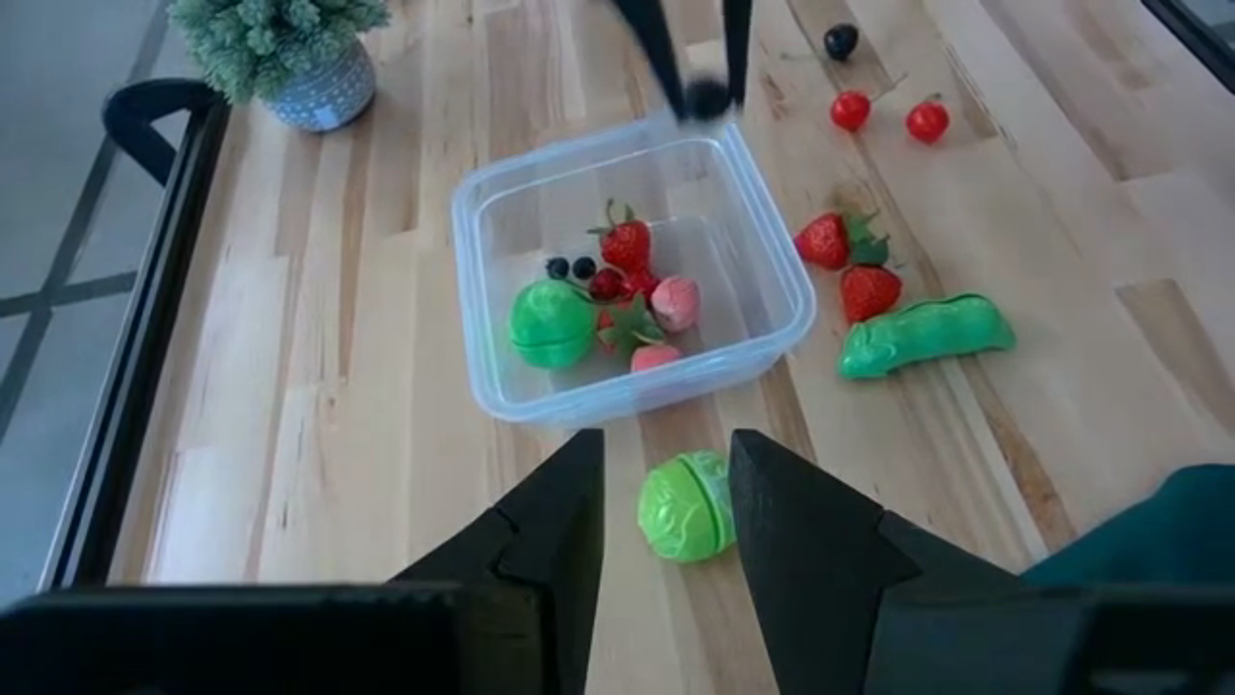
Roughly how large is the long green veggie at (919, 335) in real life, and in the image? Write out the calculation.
Physical size ≈ 8.5 cm
Edge pixels: (842, 352), (1002, 317)
Size in pixels = √((1002 - 842)² + (352 - 317)²) = 164 px
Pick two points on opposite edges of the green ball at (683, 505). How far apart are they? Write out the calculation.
Physical size ≈ 4.9 cm
Edge pixels: (677, 455), (690, 561)
Size in pixels = √((690 - 677)² + (561 - 455)²) = 107 px
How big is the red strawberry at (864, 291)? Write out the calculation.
Physical size ≈ 3.1 cm
Edge pixels: (843, 296), (901, 285)
Size in pixels = √((901 - 843)² + (296 - 285)²) = 59 px
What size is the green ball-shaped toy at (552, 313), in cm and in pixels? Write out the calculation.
Physical size ≈ 4.8 cm
Edge pixels: (552, 280), (552, 367)
Size in pixels = 367 - 280 = 87 px
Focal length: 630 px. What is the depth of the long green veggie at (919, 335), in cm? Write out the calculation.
Distance from the camera = focal length · physical size / size in pixels = 630 · 8.5 / 164 = 32.7 cm
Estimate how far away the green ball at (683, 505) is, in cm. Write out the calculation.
Distance from the camera = focal length · physical size / size in pixels = 630 · 4.9 / 107 = 28.9 cm
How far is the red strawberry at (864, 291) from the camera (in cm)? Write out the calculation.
Distance from the camera = focal length · physical size / size in pixels = 630 · 3.1 / 59 = 33.1 cm
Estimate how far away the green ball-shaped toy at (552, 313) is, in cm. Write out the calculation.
Distance from the camera = focal length · physical size / size in pixels = 630 · 4.8 / 87 = 34.8 cm
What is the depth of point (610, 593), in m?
0.314
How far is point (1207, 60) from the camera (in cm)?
41.5
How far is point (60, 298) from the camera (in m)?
1.769
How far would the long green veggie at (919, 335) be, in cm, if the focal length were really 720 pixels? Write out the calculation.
Distance from the camera = focal length · physical size / size in pixels = 720 · 8.5 / 164 = 37.3 cm
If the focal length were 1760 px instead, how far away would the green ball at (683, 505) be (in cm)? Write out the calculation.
Distance from the camera = focal length · physical size / size in pixels = 1760 · 4.9 / 107 = 80.6 cm
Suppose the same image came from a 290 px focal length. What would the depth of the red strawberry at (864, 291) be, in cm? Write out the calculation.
Distance from the camera = focal length · physical size / size in pixels = 290 · 3.1 / 59 = 15.2 cm
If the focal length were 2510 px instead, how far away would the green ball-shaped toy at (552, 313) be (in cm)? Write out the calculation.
Distance from the camera = focal length · physical size / size in pixels = 2510 · 4.8 / 87 = 138.5 cm
